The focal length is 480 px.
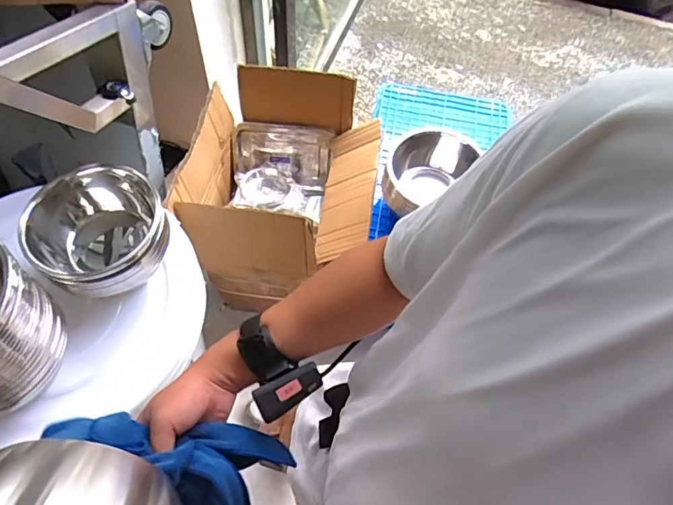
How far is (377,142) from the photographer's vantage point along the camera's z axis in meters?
1.290

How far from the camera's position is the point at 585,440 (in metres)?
0.207

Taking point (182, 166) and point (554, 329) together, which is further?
point (182, 166)

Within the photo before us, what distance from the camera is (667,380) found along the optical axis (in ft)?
0.608

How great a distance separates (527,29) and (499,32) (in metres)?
0.169

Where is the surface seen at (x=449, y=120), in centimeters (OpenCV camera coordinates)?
(32.1, -37.2, 136.3)

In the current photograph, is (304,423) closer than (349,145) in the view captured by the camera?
Yes

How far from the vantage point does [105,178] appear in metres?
0.865

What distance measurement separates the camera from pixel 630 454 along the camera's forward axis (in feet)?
0.631

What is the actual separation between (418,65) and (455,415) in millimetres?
2260

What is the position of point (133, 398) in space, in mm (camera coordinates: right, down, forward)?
(-392, 283, 930)

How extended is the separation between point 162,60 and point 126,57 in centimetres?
45.2

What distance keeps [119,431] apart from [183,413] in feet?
0.186

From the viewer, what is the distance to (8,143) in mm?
1315

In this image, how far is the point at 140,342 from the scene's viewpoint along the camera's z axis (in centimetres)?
94.9

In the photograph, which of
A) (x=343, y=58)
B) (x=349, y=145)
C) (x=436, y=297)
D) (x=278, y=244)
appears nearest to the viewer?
(x=436, y=297)

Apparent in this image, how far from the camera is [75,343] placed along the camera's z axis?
87.7 centimetres

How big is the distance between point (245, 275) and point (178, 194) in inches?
10.29

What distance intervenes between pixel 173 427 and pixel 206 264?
2.712 ft

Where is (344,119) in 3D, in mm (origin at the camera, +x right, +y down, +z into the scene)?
(22, -371, 1344)

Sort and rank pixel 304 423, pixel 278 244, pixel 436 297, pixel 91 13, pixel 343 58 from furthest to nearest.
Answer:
1. pixel 343 58
2. pixel 278 244
3. pixel 91 13
4. pixel 304 423
5. pixel 436 297

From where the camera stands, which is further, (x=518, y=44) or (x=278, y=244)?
(x=518, y=44)

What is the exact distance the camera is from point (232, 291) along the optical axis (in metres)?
1.349
